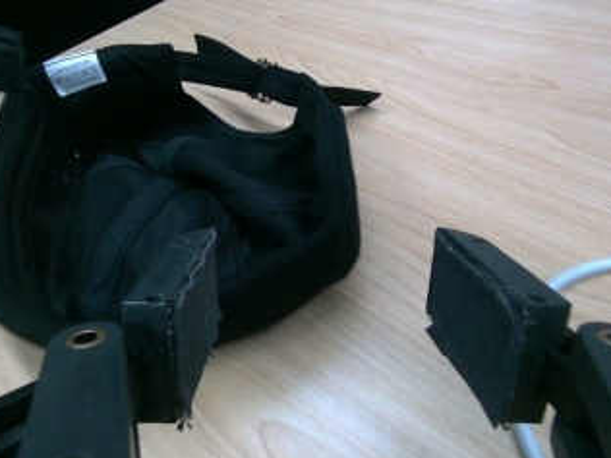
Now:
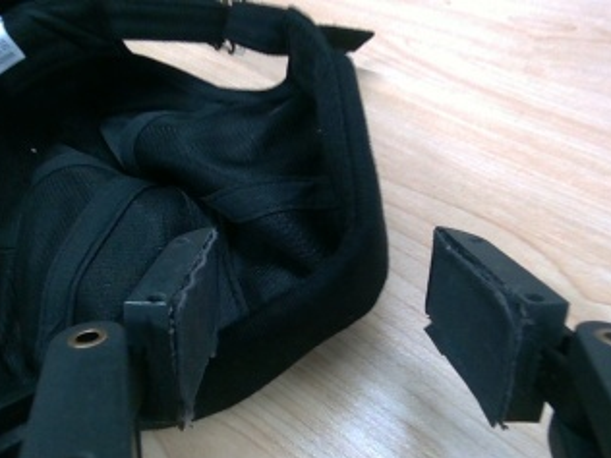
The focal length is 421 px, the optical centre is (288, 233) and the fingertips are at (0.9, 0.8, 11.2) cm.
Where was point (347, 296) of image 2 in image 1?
[322, 274]
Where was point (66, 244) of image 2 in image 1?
[112, 227]
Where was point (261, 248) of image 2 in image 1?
[265, 238]
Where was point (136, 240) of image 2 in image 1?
[169, 227]
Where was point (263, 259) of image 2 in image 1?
[264, 248]
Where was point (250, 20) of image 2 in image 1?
[275, 79]
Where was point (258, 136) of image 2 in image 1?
[270, 157]
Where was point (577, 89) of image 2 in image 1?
[516, 124]
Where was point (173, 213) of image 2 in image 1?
[198, 208]
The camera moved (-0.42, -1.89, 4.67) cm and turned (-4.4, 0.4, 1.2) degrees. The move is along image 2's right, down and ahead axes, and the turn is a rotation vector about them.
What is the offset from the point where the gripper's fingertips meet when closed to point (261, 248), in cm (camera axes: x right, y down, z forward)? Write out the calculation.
In image 1: (265, 238)
Lens distortion: small
Without the rotation = (265, 238) rotated by (4.4, -0.4, -1.2) degrees = (262, 206)
Parallax in y = 206 - 248 = -42 px
Pixels from centre = 206 - 233 = -27 px
Depth = (focal length * move down - pixels from centre * move ahead) / parallax = (421 * (-1.89) - (-27) * 4.67) / (-42) = (-795.69 - (-126.09)) / (-42) = -669.6 / (-42) = 15.9 cm
Right of the camera = (x - centre x) * depth / focal length = (261 - 288) * 15.9 / 421 = -1.0 cm
Down from the camera = (y - centre y) * depth / focal length = (248 - 233) * 15.9 / 421 = 0.6 cm
Offset = (right, down, depth) - fingertips = (-1.0, 0.6, 15.9) - (0.9, 0.8, 11.2) = (-1.9, -0.2, 4.7) cm
Is that point where the fingertips would close? no
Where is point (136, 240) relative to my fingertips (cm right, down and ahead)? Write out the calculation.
In image 1: (169, 227)
Lens distortion: small
Without the rotation = (169, 227) rotated by (4.4, -0.4, -1.2) degrees = (165, 197)
Parallax in y = 197 - 240 = -43 px
Pixels from centre = 197 - 233 = -36 px
Depth = (focal length * move down - pixels from centre * move ahead) / parallax = (421 * (-1.89) - (-36) * 4.67) / (-43) = (-795.69 - (-168.12)) / (-43) = -627.57 / (-43) = 14.6 cm
Right of the camera = (x - centre x) * depth / focal length = (136 - 288) * 14.6 / 421 = -5.3 cm
Down from the camera = (y - centre y) * depth / focal length = (240 - 233) * 14.6 / 421 = 0.2 cm
Offset = (right, down, depth) - fingertips = (-5.3, 0.2, 14.6) - (0.9, 0.8, 11.2) = (-6.2, -0.6, 3.4) cm
Is that point where the fingertips would close? no
